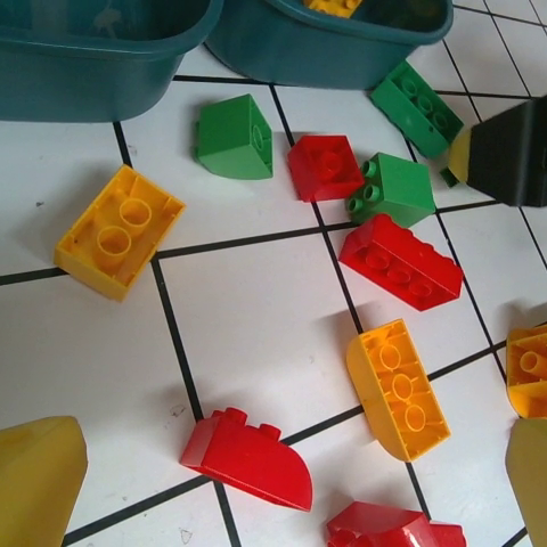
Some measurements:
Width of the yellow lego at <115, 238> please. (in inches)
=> 1.2
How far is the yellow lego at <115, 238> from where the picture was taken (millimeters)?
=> 184
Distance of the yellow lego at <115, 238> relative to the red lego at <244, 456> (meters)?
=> 0.100
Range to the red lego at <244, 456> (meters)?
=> 0.168
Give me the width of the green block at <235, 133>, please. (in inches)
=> 1.6
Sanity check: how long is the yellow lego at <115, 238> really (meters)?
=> 0.050
